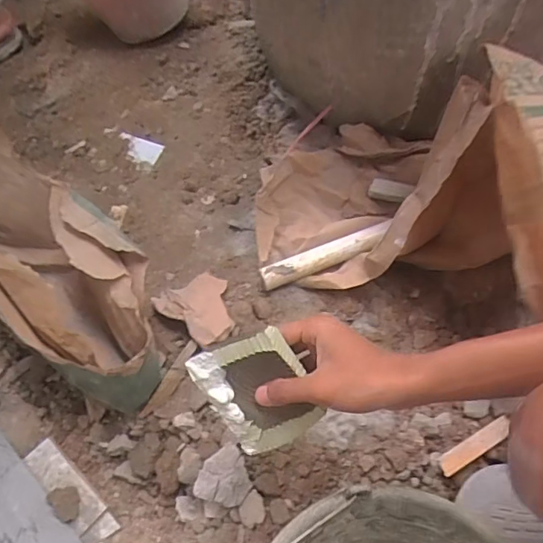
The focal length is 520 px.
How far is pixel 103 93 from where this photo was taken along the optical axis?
1059 millimetres

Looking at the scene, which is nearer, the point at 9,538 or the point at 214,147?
the point at 9,538

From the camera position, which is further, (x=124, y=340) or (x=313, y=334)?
(x=124, y=340)

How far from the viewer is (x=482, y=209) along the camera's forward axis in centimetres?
75.6

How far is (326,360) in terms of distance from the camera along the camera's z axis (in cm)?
43.4

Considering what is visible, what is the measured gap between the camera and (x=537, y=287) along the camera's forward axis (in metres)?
0.52

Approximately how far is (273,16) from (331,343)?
57.4 cm

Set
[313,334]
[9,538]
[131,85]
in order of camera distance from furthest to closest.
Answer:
[131,85], [9,538], [313,334]

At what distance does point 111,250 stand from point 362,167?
41.7cm

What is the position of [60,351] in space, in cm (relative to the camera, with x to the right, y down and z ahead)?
(-26.4, 10.1, 66.4)

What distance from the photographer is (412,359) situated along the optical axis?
415 millimetres

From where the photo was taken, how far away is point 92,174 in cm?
96.6

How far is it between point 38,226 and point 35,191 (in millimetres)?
57

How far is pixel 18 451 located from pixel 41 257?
28.7 centimetres

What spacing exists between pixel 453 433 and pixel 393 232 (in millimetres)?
278

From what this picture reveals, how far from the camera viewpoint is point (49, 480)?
695 mm

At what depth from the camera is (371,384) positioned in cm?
40.6

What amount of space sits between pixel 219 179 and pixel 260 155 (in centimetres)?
8.5

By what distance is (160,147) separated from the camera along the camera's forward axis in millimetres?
975

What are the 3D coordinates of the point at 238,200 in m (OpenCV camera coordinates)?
(-0.054, -0.120, 0.894)

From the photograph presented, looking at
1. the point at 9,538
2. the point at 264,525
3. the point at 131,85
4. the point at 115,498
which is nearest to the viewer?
the point at 9,538

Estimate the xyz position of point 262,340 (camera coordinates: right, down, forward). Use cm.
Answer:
(-0.7, 5.9, 43.9)
